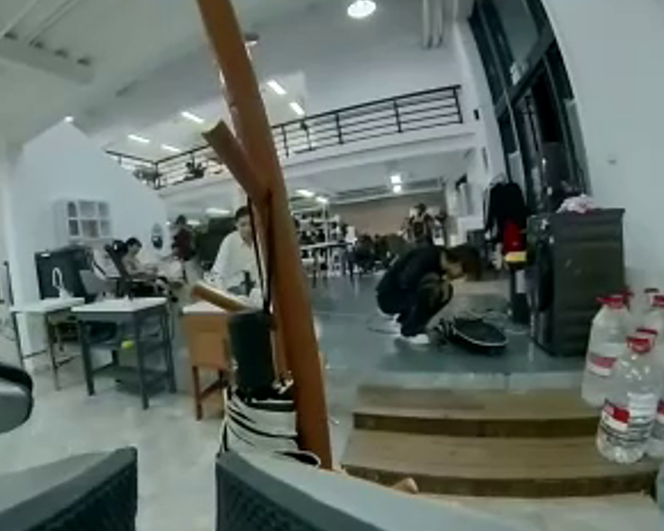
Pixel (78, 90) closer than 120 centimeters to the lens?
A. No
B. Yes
A
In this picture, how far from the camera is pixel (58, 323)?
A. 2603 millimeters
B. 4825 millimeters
A
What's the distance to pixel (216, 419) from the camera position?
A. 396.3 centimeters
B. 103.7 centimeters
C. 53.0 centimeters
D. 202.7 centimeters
D
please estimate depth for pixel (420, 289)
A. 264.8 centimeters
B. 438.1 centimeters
A
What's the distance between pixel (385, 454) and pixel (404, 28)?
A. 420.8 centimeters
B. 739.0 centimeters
B
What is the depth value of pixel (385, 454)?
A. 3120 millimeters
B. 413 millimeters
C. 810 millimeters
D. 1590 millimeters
D
